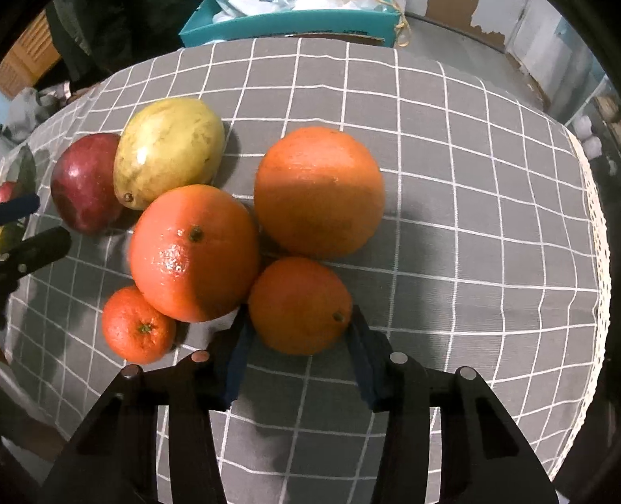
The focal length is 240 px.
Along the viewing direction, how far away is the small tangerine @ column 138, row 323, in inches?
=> 3.7 inches
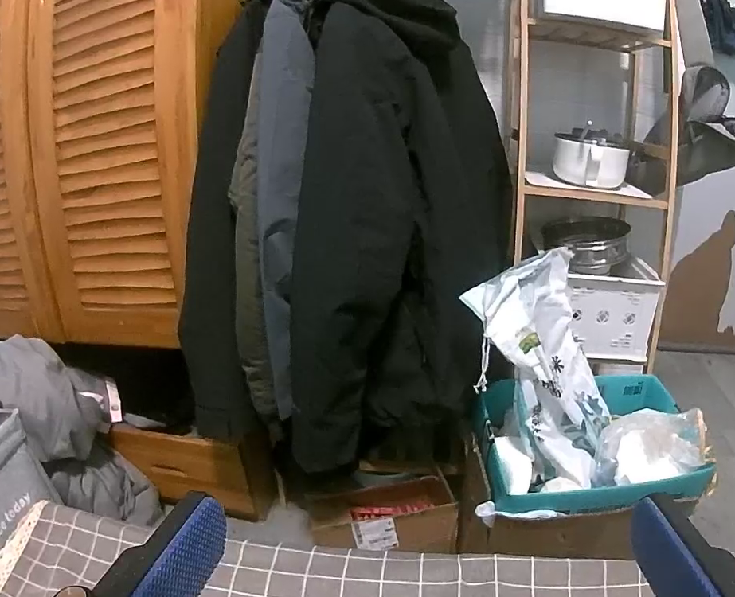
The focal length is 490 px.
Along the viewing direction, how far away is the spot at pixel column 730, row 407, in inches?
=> 49.2 inches
